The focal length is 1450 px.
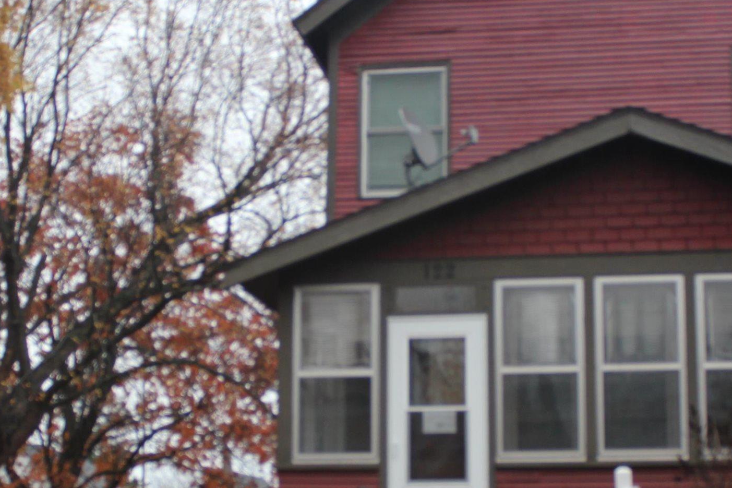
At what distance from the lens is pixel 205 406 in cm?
3308

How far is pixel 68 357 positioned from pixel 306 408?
13.4 meters

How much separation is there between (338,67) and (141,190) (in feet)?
37.9

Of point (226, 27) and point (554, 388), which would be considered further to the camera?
point (226, 27)

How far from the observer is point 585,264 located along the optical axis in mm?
14239

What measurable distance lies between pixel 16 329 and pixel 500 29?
42.9ft

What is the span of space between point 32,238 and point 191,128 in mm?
3699

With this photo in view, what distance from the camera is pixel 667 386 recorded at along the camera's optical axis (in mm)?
13877

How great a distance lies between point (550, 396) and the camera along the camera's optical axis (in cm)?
1405

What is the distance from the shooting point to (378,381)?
14.3m

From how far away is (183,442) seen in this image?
111ft

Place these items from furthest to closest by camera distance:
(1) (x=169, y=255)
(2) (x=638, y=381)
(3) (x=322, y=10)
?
1. (1) (x=169, y=255)
2. (3) (x=322, y=10)
3. (2) (x=638, y=381)

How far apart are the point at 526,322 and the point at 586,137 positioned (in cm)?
191

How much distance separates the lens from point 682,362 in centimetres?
1387

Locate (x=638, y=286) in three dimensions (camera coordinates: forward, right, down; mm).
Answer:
(14128, 2663, 413)

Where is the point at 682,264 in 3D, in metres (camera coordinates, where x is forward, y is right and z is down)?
(14.07, 3.08, 0.20)

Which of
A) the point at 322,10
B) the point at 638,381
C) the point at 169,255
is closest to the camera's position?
the point at 638,381

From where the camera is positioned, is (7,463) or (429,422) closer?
(429,422)

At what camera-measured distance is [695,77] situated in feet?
53.2

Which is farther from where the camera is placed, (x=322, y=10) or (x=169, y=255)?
(x=169, y=255)

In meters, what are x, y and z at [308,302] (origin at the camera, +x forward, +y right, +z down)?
(14.70, -0.58, 0.59)

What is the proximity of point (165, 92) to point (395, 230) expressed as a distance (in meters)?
13.8

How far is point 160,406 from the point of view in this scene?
110 ft
